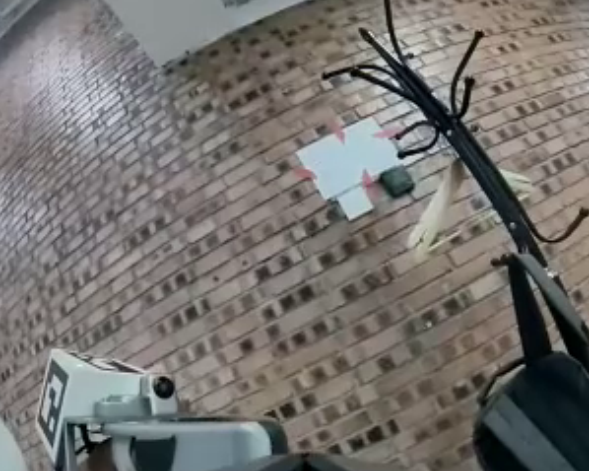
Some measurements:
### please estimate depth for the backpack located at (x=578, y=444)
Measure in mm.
283 mm

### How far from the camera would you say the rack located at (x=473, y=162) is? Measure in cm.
58.0 cm

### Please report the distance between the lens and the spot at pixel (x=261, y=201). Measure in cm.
100.1 cm

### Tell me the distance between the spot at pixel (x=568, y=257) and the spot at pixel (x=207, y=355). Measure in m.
1.224 m

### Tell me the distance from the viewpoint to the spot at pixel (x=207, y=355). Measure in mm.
879 mm

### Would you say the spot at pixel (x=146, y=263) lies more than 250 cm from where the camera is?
No

